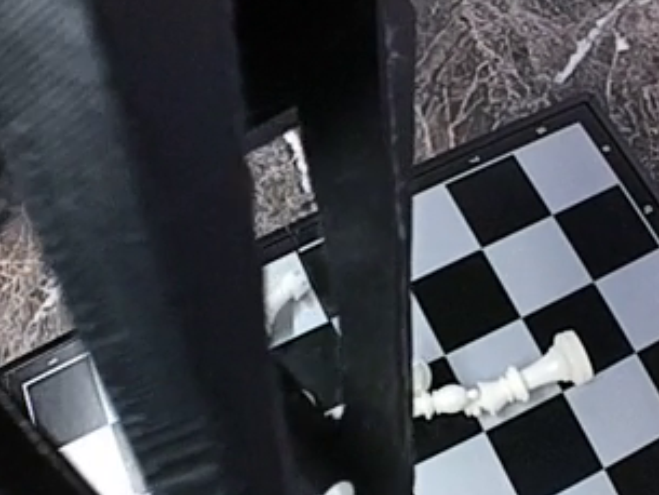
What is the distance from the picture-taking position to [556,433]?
0.245m

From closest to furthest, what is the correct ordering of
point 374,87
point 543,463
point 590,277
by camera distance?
point 374,87, point 543,463, point 590,277

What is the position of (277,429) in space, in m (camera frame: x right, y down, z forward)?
(-0.005, 0.015, 0.062)

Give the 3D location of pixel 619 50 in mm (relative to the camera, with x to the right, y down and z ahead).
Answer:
(137, -96, 327)

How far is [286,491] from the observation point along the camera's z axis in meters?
0.063

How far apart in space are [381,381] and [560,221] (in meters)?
0.199

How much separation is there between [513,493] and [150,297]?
21.7 centimetres

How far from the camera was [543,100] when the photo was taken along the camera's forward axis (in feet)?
1.056

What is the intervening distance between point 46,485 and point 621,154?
270 millimetres

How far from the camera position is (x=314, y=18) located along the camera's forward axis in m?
0.096

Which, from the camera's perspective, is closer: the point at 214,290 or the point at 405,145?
the point at 214,290

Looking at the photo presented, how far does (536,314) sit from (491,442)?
5.0cm

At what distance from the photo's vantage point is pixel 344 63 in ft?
0.311

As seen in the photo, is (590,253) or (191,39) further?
(590,253)

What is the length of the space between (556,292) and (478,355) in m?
0.038

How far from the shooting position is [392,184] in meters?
0.094

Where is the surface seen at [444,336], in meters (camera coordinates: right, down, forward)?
(0.042, 0.032, 0.267)

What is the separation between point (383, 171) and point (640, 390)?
19.3 cm

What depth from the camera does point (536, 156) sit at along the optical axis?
292mm

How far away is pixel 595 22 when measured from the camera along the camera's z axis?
33.6 cm

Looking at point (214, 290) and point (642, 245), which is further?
point (642, 245)

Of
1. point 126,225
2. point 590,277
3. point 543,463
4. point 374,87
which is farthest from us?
point 590,277

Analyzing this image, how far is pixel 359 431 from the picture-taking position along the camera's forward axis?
0.102m
